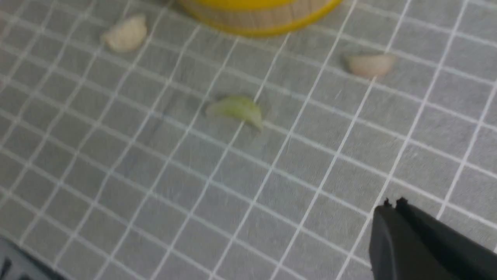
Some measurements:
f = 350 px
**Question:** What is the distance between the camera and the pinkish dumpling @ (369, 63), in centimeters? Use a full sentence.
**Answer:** The camera is separated from the pinkish dumpling @ (369, 63) by 33.3 centimeters.

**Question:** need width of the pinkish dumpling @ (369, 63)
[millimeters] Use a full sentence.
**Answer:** The pinkish dumpling @ (369, 63) is approximately 23 millimeters in width.

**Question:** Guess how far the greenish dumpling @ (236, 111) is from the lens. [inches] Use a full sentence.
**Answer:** The greenish dumpling @ (236, 111) appears at a camera distance of 13.3 inches.

